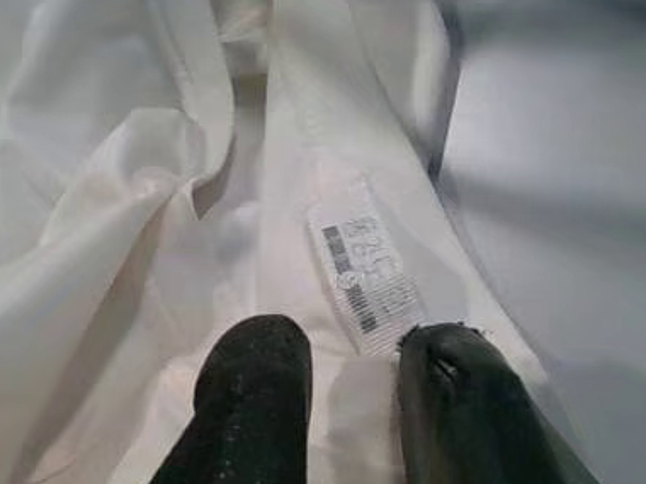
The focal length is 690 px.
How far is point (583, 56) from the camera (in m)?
0.136
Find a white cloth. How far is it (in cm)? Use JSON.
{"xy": [102, 133], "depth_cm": 17.3}
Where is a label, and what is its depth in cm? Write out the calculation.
Pixel: (374, 298)
Edge pixels: (330, 288), (398, 256)
Size in pixels = sqrt((398 - 330)^2 + (288 - 256)^2) = 75 px
True size ≈ 1.4 cm
Distance from the camera = focal length * true size / size in pixels = 690 * 1.4 / 75 = 12.9 cm
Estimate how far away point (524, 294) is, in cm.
11.6
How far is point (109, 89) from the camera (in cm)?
17.5
